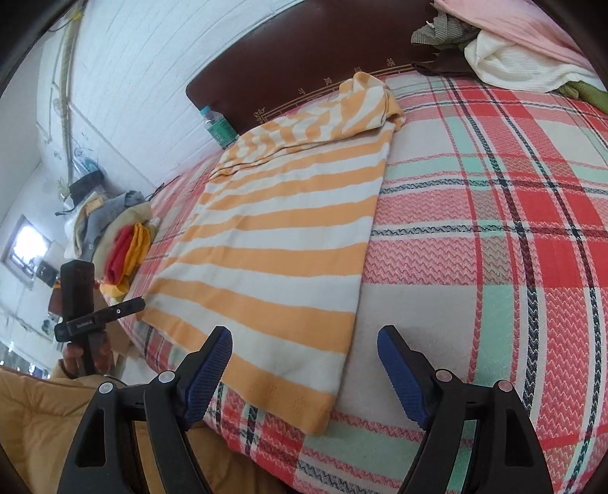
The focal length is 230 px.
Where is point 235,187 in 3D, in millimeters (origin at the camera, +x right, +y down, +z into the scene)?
(-111, -123, 342)

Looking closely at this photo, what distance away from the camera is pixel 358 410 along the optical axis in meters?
0.10

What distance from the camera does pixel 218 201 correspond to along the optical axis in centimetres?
33.7

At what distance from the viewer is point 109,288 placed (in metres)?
0.43

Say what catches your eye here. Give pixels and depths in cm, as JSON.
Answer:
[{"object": "dark headboard", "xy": [304, 65], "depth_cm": 38.2}, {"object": "bottle", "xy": [219, 129], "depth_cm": 55.8}]

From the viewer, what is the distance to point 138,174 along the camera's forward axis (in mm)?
926

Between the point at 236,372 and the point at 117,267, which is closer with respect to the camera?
the point at 236,372

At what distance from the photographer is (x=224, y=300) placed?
0.686ft

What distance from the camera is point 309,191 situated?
23.6cm

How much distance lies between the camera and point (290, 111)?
1.522 feet

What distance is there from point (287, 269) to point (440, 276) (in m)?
0.12

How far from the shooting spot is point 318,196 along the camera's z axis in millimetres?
222

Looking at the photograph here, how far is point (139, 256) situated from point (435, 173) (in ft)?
2.01

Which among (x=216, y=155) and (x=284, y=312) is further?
(x=216, y=155)

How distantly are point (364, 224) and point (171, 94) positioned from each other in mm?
786

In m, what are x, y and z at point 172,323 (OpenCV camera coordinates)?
(-0.155, 0.066, 0.236)

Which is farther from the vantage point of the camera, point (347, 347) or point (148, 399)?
point (347, 347)

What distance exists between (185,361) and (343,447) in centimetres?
8.9
